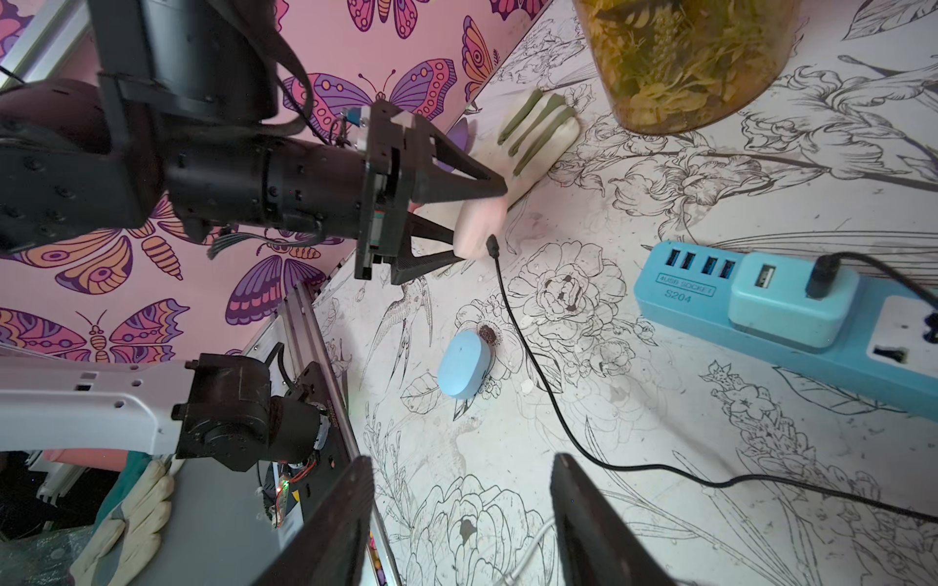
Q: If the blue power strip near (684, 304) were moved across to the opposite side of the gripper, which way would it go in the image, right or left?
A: Left
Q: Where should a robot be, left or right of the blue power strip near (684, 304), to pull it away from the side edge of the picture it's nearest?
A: Left
